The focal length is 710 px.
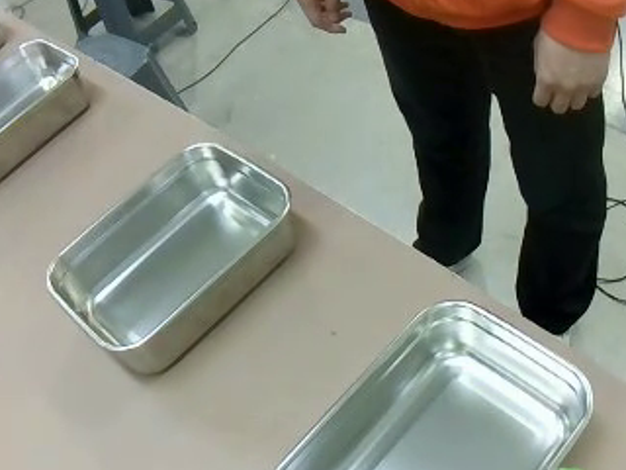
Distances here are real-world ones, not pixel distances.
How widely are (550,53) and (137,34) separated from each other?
1876 millimetres

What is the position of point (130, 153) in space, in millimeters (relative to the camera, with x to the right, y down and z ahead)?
(-181, -83, 684)

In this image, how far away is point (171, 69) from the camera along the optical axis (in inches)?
91.29

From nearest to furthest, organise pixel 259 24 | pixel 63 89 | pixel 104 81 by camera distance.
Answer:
pixel 63 89, pixel 104 81, pixel 259 24

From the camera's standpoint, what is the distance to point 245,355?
513 millimetres

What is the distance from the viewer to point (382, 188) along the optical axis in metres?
1.794

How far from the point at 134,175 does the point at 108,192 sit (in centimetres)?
3.0

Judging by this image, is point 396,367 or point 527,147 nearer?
point 396,367

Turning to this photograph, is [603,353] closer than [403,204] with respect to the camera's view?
Yes

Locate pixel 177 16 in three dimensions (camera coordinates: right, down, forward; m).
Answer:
(-0.476, -0.778, 2.393)

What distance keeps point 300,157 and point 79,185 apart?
50.18 inches

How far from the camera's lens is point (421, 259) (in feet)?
1.766

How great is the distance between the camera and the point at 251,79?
219.1 centimetres

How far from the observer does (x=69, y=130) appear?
2.405ft

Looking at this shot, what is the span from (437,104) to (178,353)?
2.475 ft

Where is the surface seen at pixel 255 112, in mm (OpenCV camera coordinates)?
(-171, -366, 2079)

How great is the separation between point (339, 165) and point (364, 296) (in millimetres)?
1370

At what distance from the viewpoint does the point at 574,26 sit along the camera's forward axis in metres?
0.702

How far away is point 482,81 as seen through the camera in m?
1.118

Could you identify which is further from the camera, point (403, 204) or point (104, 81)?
point (403, 204)

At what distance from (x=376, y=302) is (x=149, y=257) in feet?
0.662

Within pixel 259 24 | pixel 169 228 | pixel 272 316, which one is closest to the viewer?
pixel 272 316

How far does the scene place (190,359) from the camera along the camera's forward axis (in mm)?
520
